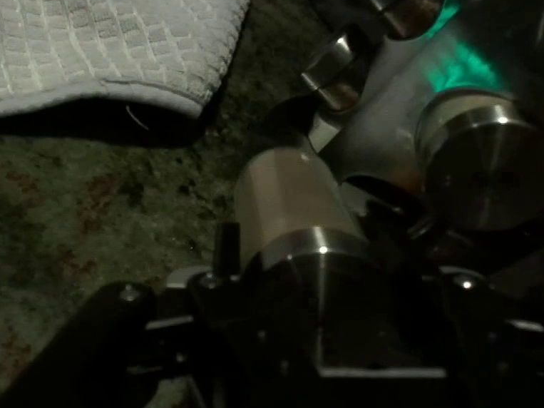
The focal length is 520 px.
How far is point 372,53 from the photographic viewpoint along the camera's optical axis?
11.86 inches

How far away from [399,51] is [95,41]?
16.9 centimetres

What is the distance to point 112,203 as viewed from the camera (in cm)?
25.3

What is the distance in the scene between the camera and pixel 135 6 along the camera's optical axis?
1.012 ft

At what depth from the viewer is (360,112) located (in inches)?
10.11

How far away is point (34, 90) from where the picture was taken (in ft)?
0.809

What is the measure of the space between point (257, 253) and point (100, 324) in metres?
0.055

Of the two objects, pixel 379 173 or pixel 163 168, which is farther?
pixel 163 168

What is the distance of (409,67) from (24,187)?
182 millimetres

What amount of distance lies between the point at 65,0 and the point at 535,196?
10.50 inches

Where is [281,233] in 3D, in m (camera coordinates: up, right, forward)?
(-0.008, 0.003, 0.150)

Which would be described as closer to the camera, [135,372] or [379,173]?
[135,372]

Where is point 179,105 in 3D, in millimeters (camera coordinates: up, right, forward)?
(54, -50, 279)

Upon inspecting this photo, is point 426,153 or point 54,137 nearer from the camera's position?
point 426,153

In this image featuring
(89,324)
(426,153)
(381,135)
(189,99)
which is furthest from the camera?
(189,99)

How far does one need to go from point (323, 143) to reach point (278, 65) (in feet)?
0.393

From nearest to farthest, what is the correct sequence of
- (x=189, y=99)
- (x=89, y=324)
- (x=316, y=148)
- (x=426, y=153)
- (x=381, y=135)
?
(x=89, y=324) → (x=426, y=153) → (x=381, y=135) → (x=189, y=99) → (x=316, y=148)

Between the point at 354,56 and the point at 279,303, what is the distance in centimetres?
19.5

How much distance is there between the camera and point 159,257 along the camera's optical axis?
0.823 feet

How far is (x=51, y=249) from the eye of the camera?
22.2 cm

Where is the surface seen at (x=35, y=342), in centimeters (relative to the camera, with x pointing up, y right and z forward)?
(-5.5, -9.3, 19.6)

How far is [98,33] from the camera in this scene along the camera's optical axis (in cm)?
29.8

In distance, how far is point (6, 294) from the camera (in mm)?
200
